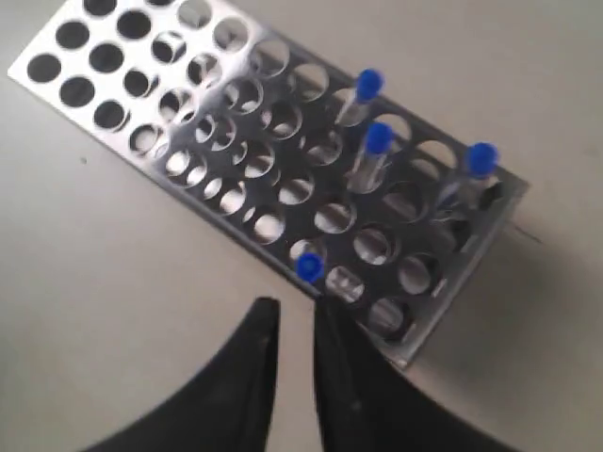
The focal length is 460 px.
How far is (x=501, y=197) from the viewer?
9.03 inches

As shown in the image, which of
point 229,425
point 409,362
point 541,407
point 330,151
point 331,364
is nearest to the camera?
point 229,425

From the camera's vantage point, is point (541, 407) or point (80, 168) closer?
point (541, 407)

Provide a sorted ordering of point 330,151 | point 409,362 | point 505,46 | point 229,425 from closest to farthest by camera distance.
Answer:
point 229,425 → point 409,362 → point 330,151 → point 505,46

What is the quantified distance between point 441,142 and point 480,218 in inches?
1.69

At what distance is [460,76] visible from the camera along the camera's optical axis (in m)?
0.337

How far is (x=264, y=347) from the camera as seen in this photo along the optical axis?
0.089 meters

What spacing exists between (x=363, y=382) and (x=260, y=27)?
229 millimetres

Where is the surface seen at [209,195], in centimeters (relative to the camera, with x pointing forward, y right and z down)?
(24.7, -4.8, -0.6)

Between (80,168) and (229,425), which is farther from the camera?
(80,168)

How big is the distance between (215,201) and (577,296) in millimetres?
234

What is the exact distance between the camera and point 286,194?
0.246 m

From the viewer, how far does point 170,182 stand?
248 mm

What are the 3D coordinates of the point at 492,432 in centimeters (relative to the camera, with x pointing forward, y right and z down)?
(28.6, 11.7, 13.8)

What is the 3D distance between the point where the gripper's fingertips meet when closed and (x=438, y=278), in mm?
125

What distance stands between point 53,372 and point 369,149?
0.861 feet

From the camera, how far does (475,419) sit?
0.947 feet

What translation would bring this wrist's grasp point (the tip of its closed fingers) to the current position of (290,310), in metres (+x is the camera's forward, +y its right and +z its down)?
(0.190, -0.006, 0.038)

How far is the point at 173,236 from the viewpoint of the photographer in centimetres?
32.7

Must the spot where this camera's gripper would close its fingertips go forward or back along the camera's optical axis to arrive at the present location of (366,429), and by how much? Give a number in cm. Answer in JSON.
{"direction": "back", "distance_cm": 5.6}

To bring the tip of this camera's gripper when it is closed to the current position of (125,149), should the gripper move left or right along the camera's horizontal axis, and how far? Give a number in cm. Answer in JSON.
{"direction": "left", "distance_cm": 9.4}

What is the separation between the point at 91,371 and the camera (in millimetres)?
313

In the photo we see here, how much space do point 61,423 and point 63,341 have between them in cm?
5.2

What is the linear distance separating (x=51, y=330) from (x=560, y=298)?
33.8cm

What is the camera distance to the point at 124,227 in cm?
33.2

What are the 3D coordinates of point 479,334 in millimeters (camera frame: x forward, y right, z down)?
(298, 114, 82)
